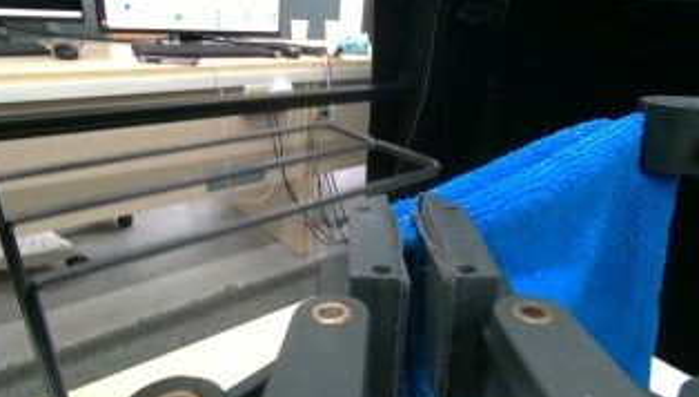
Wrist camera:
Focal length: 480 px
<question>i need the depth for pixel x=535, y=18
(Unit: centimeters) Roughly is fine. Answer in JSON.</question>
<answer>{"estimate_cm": 132}</answer>
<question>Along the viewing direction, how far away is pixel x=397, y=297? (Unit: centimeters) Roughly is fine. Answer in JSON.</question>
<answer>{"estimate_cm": 8}</answer>
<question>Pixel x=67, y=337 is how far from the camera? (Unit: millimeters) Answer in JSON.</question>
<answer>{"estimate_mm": 1355}</answer>
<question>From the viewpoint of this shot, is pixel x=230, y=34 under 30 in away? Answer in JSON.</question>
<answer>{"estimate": false}</answer>
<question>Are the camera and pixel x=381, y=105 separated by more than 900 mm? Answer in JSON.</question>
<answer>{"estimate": true}</answer>
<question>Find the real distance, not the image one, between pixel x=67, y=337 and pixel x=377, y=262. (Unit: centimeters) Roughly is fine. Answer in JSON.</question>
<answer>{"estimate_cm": 155}</answer>
